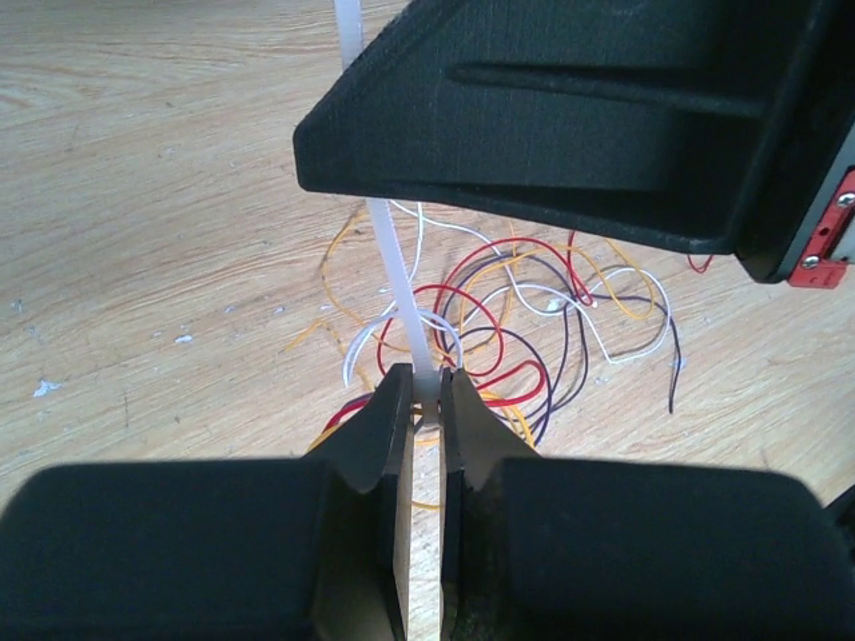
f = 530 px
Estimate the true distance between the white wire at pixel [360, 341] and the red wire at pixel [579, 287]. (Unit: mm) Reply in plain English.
The white wire at pixel [360, 341] and the red wire at pixel [579, 287] are 162 mm apart.

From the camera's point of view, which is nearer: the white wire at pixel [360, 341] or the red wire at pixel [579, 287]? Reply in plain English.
Of the white wire at pixel [360, 341] and the red wire at pixel [579, 287], the lower depth value goes to the white wire.

